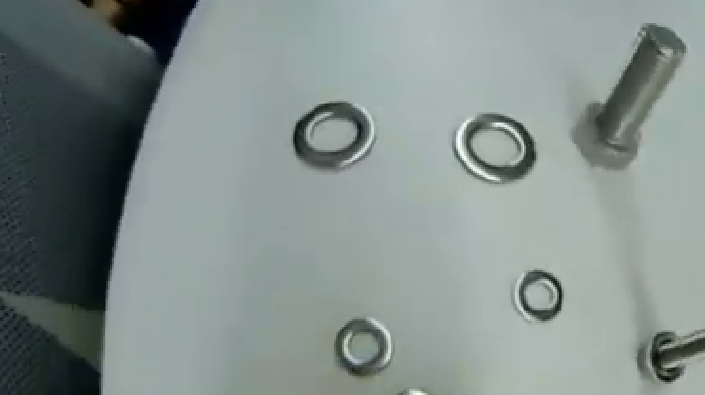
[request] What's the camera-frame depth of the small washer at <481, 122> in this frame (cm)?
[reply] 17.2
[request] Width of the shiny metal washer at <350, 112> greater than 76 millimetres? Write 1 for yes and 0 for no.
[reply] 0
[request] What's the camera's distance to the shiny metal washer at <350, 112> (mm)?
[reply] 176
